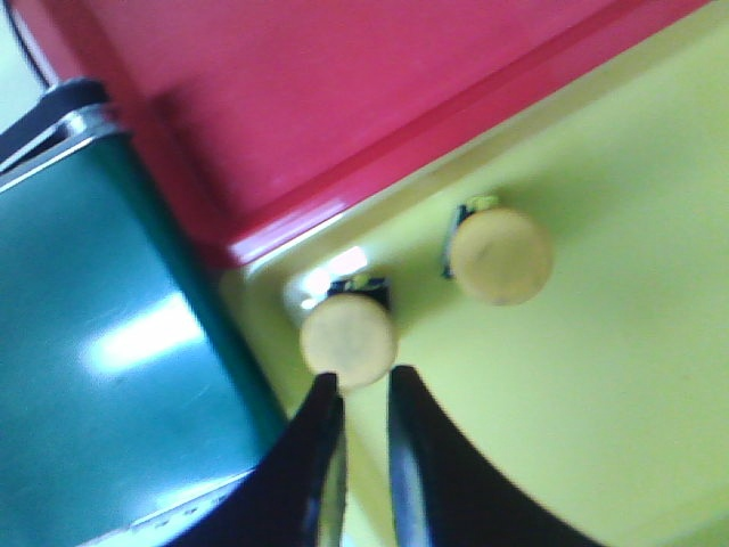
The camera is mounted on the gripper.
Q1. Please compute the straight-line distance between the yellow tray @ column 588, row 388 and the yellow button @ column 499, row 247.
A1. 12.2 centimetres

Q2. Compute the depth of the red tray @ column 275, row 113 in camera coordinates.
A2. 28.7 centimetres

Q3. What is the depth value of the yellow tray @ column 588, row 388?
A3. 28.6 centimetres

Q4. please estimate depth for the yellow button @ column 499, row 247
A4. 20.9 centimetres

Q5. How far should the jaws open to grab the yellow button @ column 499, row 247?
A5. 3.8 centimetres

